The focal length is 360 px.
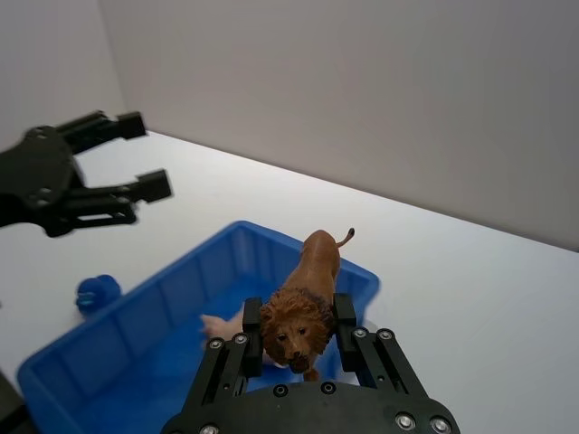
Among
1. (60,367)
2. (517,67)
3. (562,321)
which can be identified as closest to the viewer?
(60,367)

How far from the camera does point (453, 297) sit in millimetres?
392

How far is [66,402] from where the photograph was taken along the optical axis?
0.282 meters

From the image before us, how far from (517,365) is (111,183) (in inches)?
26.07

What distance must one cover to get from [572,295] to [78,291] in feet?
1.719

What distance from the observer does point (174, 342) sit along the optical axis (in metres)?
0.346

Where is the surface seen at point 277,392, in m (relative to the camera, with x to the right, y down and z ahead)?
(-0.003, 0.054, 0.109)

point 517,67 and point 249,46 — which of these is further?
point 249,46

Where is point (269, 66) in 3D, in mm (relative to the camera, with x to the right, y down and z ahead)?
(-30, -249, 584)

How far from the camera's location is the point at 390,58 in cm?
46.9

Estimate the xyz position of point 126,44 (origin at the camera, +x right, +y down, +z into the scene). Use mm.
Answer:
(-349, -375, 765)

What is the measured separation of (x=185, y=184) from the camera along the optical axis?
24.95 inches

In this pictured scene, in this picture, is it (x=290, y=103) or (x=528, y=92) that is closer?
(x=528, y=92)

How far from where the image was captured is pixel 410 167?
1.730 ft

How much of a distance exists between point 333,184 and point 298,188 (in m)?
0.058

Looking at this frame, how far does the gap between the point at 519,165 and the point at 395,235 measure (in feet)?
0.569

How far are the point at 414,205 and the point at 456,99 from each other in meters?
0.169

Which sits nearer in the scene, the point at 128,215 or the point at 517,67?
the point at 128,215

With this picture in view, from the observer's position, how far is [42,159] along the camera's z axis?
8.72 inches

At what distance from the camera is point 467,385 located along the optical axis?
12.11 inches

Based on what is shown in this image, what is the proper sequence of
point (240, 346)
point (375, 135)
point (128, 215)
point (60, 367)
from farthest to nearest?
point (375, 135), point (60, 367), point (128, 215), point (240, 346)

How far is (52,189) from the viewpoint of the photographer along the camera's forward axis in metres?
0.209

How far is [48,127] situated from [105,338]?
17.3 cm
